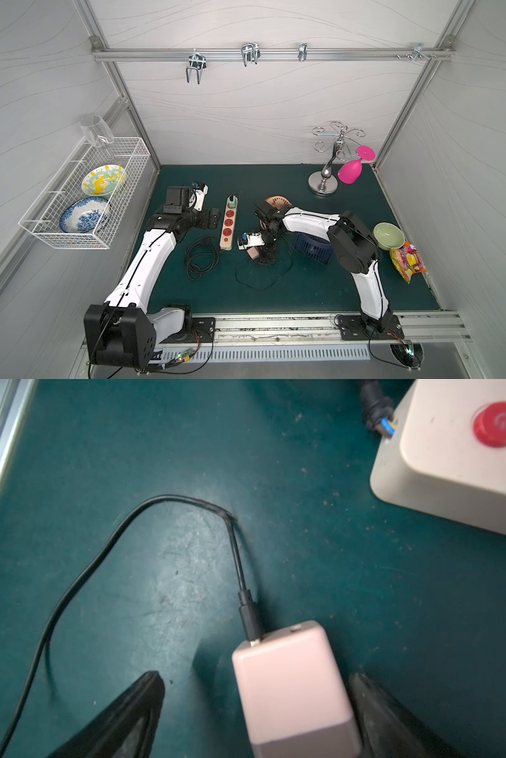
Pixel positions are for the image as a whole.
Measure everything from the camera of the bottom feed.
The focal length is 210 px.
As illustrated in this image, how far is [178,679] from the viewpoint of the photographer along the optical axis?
0.116 m

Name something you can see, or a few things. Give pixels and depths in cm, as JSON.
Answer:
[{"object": "pink adapter", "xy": [291, 684], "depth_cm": 8.7}]

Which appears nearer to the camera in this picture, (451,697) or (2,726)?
(451,697)

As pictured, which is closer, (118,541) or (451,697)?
(451,697)

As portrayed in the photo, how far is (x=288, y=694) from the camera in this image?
0.285ft

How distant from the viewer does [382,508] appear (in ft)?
0.375

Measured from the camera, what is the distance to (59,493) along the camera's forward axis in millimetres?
137

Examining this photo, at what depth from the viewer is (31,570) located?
13.4cm

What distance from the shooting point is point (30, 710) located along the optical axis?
4.85 inches

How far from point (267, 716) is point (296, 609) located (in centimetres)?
4.8

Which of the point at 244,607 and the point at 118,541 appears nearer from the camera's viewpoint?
the point at 244,607

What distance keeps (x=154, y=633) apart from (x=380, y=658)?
0.393 feet

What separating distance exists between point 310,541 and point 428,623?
6.8 centimetres

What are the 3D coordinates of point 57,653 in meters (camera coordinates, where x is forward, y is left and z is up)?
(0.125, 0.117, -0.047)

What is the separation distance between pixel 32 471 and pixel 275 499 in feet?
0.551

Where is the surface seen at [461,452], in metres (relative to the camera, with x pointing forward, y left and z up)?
(0.086, -0.084, 0.044)

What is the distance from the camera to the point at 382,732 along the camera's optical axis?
7.7cm

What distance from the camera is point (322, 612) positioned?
112 mm
